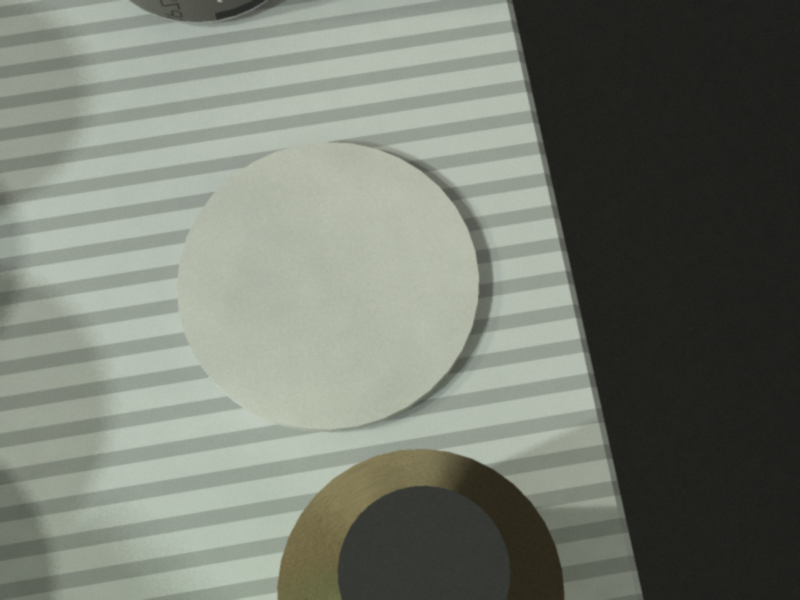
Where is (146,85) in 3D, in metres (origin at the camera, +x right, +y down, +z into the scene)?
(-0.077, -0.065, 0.395)

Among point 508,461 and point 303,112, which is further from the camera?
point 303,112

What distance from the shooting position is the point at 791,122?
1.246 m

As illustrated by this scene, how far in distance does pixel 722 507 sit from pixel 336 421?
84.5 centimetres

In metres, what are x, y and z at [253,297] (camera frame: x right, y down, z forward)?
(-0.042, -0.001, 0.370)

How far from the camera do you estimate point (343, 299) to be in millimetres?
370

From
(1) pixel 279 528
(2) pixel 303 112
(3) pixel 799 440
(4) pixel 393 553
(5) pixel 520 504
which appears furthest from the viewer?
(3) pixel 799 440

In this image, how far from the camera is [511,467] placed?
0.360 m

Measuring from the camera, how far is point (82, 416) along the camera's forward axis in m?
0.364

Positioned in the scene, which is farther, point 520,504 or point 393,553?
point 520,504

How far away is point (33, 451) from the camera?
361mm

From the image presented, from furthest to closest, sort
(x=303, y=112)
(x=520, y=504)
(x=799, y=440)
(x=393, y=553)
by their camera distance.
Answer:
(x=799, y=440) > (x=303, y=112) > (x=520, y=504) > (x=393, y=553)

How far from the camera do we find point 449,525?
0.229 m

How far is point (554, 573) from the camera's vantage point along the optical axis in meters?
0.261

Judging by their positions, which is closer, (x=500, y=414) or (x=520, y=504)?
(x=520, y=504)

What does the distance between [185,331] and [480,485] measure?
13.4 centimetres

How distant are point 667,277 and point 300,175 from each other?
0.863m

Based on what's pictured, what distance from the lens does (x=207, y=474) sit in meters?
0.359

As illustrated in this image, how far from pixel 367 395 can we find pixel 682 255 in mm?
889

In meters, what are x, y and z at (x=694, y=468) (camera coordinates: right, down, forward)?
(0.259, 0.148, 1.147)

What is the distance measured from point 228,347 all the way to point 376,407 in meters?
0.045

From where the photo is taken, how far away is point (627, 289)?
1.196m

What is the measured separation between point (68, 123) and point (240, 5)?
2.46 inches
